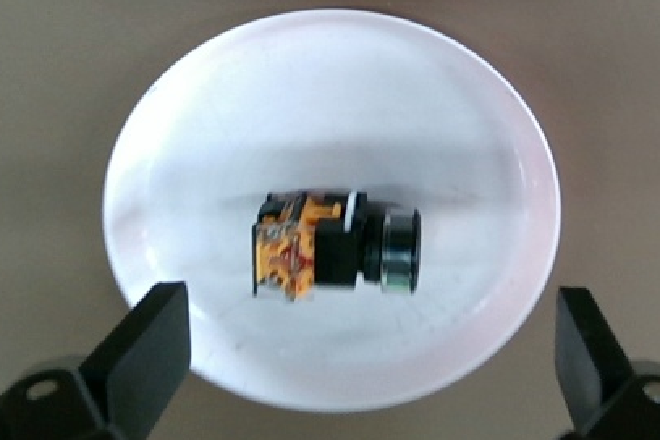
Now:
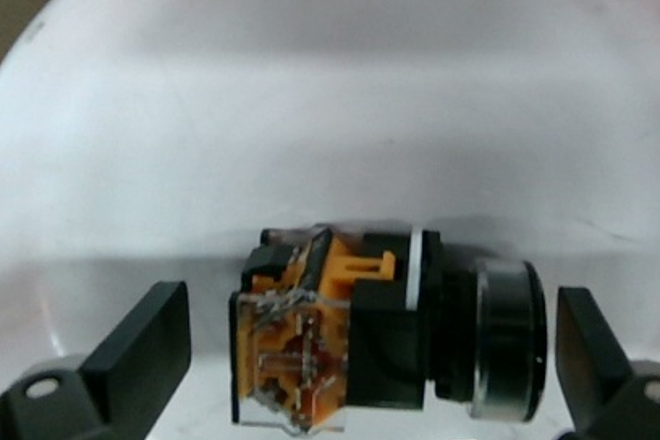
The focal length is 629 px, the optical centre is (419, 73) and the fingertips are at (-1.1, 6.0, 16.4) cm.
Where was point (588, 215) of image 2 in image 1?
[454, 184]
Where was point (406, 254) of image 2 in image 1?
[346, 205]
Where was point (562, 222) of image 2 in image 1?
[439, 187]
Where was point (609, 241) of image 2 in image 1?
[466, 198]
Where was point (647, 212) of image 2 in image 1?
[487, 183]
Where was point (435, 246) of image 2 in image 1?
[363, 201]
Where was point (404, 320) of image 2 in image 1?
[344, 237]
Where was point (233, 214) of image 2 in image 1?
[251, 184]
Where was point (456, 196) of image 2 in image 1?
[377, 173]
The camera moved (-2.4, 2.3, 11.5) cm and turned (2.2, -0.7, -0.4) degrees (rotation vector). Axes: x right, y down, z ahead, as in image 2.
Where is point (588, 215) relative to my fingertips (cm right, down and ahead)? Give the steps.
Same point in image 1: (454, 184)
Lens distortion: small
Corrected for the turn = (454, 184) rotated by (-2.2, 0.7, 0.4) degrees = (461, 209)
Parallax in x = 461 - 588 = -127 px
Pixels from centre = 461 - 419 = 42 px
Depth = (focal length × move right - pixels from centre × move ahead) / parallax = (629 × (-2.4) - 42 × 11.5) / (-127) = (-1509.6 - 483) / (-127) = -1992.6 / (-127) = 15.7 cm
Right of the camera = (x - centre x) × depth / focal length = (588 - 419) × 15.7 / 629 = 4.2 cm
Down from the camera = (y - centre y) × depth / focal length = (215 - 73) × 15.7 / 629 = 3.5 cm
Offset = (right, down, depth) - fingertips = (4.2, 3.5, 15.7) - (-1.1, 6.0, 16.4) = (5.3, -2.5, -0.7) cm
Between the fingers? no
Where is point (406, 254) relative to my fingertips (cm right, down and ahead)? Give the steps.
Same point in image 1: (346, 205)
Lens distortion: small
Corrected for the turn = (346, 205) rotated by (-2.2, 0.7, 0.4) degrees = (352, 230)
Parallax in x = 352 - 406 = -54 px
Pixels from centre = 352 - 419 = -67 px
Depth = (focal length × move right - pixels from centre × move ahead) / parallax = (629 × (-2.4) - (-67) × 11.5) / (-54) = (-1509.6 - (-770.5)) / (-54) = -739.1 / (-54) = 13.7 cm
Right of the camera = (x - centre x) × depth / focal length = (406 - 419) × 13.7 / 629 = -0.3 cm
Down from the camera = (y - centre y) × depth / focal length = (254 - 73) × 13.7 / 629 = 3.9 cm
Offset = (right, down, depth) - fingertips = (-0.3, 3.9, 13.7) - (-1.1, 6.0, 16.4) = (0.8, -2.1, -2.7) cm
Between the fingers? no
